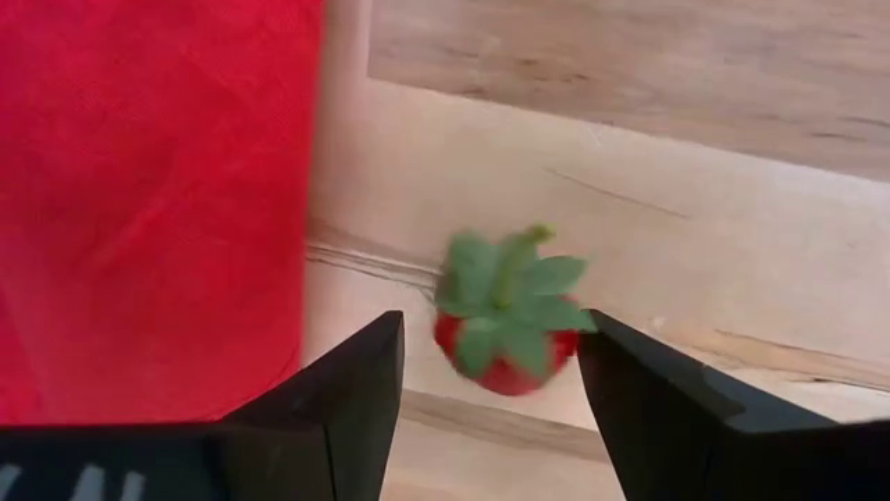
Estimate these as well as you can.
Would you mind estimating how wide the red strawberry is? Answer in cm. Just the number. 3.6
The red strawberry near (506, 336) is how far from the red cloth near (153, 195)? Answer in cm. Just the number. 7.9
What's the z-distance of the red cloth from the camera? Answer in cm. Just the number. 8.6
